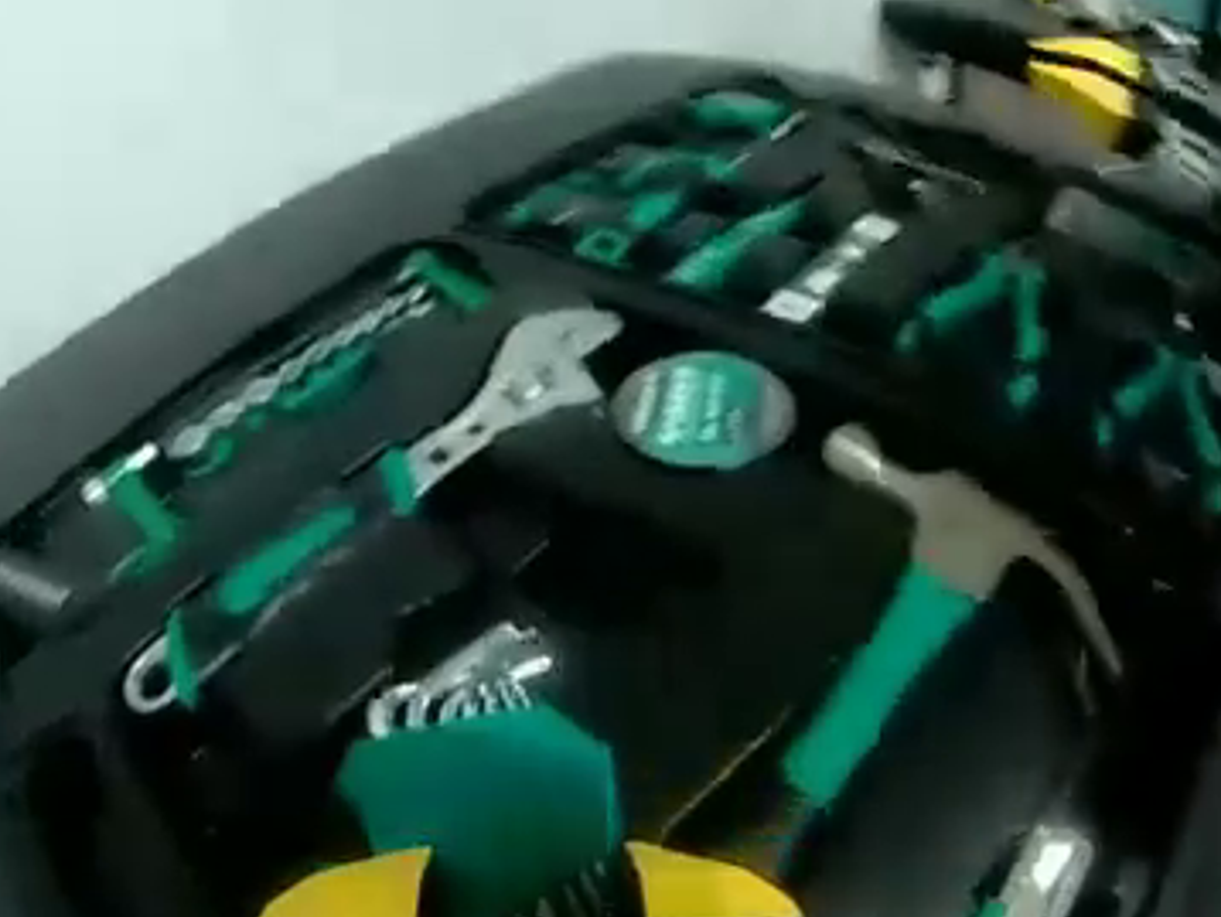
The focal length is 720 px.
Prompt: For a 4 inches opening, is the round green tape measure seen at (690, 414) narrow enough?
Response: yes

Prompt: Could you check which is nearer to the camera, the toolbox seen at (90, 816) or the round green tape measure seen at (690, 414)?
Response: the toolbox

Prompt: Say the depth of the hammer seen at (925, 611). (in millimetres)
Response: 155 millimetres

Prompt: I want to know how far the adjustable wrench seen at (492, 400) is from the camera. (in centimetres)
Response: 23.3 centimetres

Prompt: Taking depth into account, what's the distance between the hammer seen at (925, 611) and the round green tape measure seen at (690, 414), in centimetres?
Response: 9.0 centimetres

